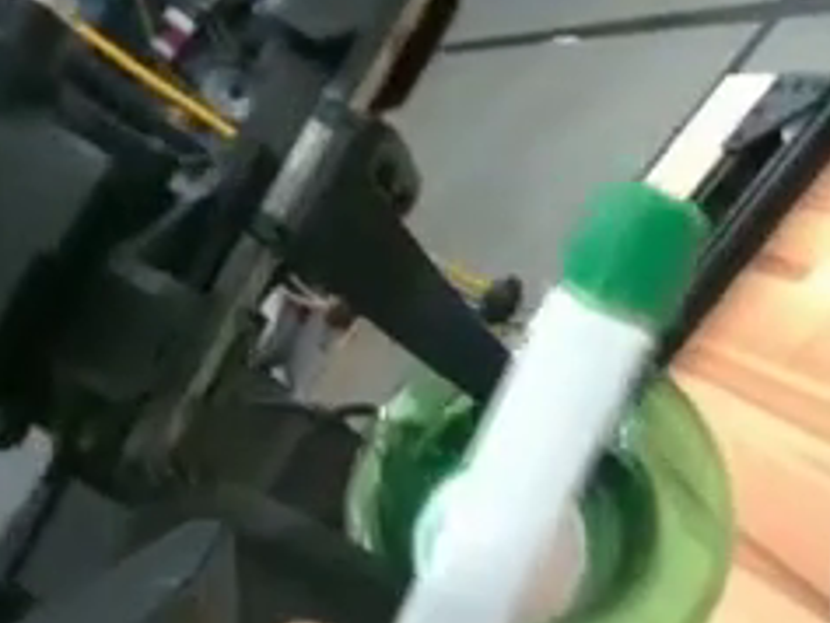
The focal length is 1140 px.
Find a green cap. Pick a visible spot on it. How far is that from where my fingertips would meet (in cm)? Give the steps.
Where the fingertips would meet: pixel (545, 567), depth ~ 10.9 cm
Green cap: pixel (635, 243), depth ~ 13.4 cm
Ahead = object depth - fingertip depth = 13.4 - 10.9 = 2.5 cm
Right of the fingertips ~ 1.3 cm
Down from the fingertips ~ -3.4 cm
Total distance = sqrt(ahead**2 + right**2 + down**2) = sqrt(2.5**2 + 1.3**2 + (-3.4)**2) = 4.4 cm
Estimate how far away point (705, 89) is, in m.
2.890
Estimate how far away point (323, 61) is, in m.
0.200
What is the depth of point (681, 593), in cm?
22.6
